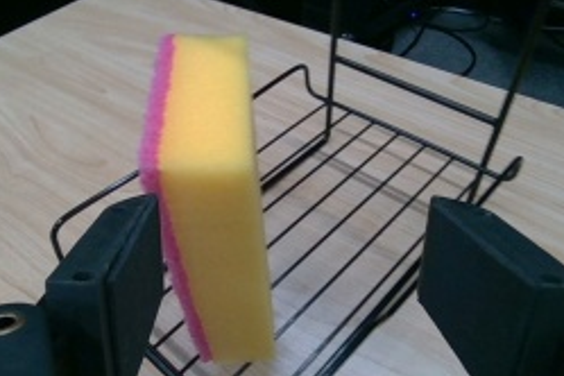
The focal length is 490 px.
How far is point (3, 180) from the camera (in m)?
0.348
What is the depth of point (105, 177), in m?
0.341
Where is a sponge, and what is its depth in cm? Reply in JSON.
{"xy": [198, 152], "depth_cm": 12.4}
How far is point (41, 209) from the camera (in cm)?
32.5
